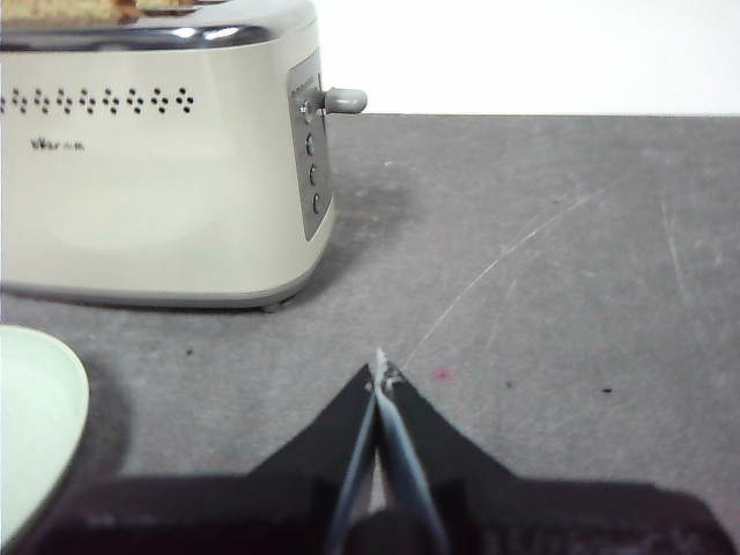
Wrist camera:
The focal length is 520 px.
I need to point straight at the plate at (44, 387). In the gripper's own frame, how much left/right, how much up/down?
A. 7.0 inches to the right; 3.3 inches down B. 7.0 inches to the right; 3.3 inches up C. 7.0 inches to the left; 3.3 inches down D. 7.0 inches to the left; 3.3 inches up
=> C
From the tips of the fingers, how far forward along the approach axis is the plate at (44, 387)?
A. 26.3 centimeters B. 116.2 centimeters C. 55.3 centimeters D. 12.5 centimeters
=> D
